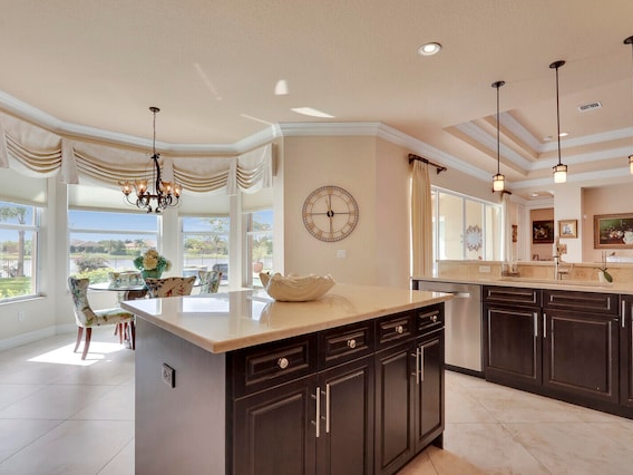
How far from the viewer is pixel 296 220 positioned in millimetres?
4387

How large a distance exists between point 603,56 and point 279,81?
2784 mm

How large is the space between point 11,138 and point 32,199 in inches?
37.5

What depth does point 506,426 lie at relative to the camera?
2.43 m

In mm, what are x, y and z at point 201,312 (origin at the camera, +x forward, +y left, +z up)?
(1597, 542, -353)

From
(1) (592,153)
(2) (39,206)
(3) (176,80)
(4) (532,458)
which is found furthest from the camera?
(1) (592,153)

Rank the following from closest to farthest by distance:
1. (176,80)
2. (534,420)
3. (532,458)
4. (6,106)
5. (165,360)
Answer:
(165,360) → (532,458) → (534,420) → (176,80) → (6,106)

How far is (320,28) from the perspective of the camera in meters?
2.49

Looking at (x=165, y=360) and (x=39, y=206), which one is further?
(x=39, y=206)

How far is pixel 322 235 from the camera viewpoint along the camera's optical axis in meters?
4.38

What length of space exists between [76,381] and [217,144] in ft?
11.9

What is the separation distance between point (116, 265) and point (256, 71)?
4.04m

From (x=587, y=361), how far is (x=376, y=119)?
10.5ft

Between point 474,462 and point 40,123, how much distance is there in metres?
5.69

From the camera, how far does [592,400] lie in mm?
2696

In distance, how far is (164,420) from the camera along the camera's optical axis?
4.96 feet

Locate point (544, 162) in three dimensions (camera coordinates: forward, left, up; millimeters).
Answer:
(6841, -4587, 1515)

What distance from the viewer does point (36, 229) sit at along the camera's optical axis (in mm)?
4542

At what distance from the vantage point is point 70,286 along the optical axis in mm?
3681

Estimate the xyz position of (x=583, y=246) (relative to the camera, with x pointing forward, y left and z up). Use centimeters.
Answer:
(701, -550, -19)

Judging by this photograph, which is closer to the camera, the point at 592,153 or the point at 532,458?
the point at 532,458

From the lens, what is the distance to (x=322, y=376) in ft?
4.78

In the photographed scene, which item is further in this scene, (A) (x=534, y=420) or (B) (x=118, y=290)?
(B) (x=118, y=290)
